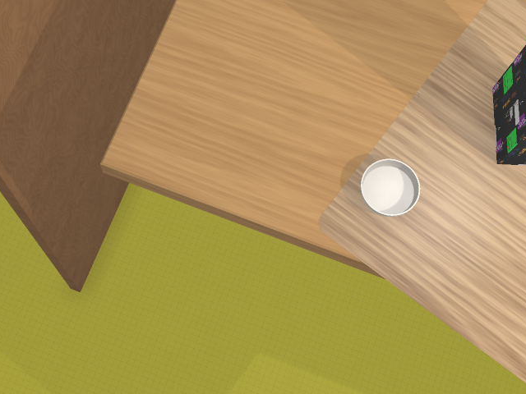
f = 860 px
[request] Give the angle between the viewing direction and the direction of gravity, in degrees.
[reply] 18
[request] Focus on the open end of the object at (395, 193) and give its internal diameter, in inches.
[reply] 2
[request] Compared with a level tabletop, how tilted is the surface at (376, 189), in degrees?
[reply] 0
